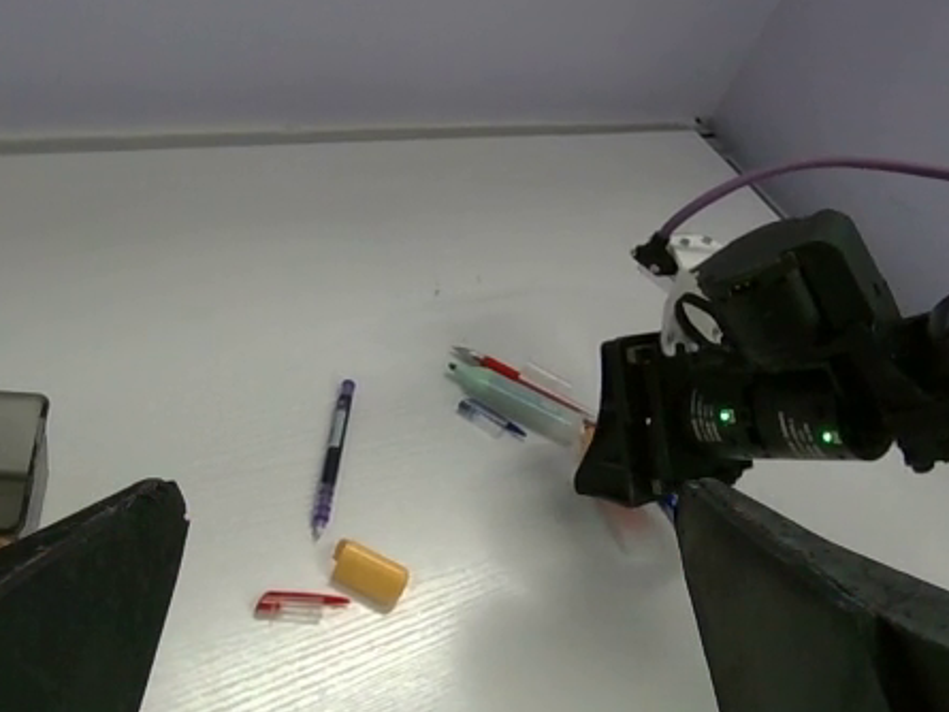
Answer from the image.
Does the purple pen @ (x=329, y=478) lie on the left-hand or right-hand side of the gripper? left
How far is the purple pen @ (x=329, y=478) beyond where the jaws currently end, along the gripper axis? about 201 mm
